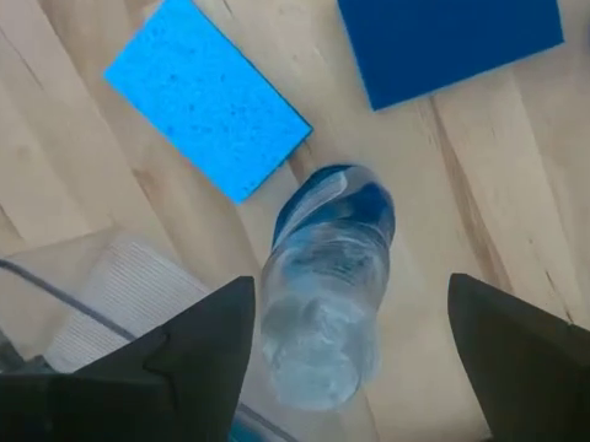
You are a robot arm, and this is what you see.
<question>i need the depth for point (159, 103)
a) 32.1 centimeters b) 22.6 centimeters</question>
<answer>b</answer>
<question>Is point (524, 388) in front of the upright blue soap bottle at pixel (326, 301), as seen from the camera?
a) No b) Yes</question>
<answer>b</answer>
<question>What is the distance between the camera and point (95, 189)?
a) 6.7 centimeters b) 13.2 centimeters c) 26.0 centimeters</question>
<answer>c</answer>
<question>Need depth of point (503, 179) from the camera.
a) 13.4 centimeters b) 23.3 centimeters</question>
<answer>b</answer>
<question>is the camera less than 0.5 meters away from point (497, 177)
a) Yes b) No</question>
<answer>a</answer>
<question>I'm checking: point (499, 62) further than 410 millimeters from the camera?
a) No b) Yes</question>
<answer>a</answer>
